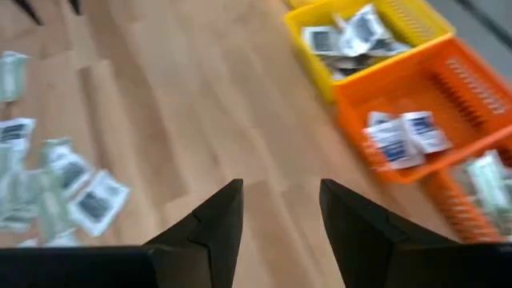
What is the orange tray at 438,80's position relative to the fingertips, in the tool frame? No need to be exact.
Right by 20 cm, up by 2 cm and forward by 21 cm.
